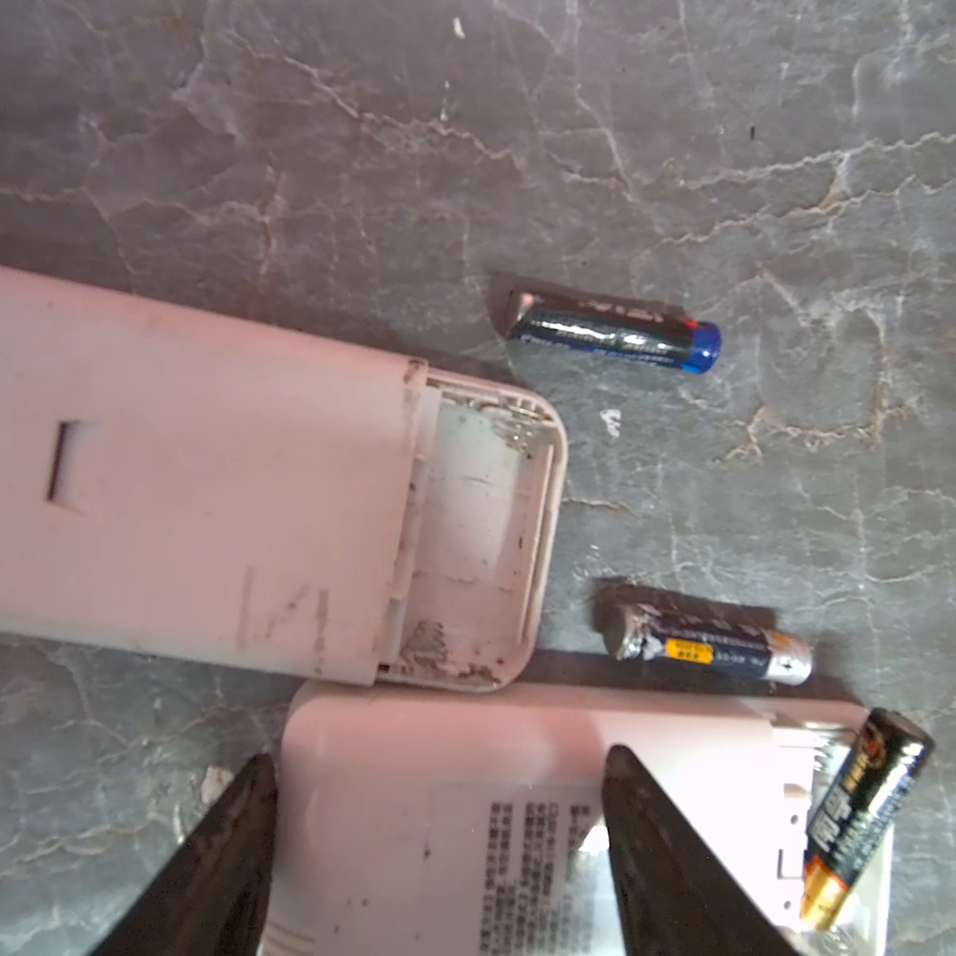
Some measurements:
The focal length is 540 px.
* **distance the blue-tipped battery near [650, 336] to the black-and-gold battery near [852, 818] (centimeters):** 10
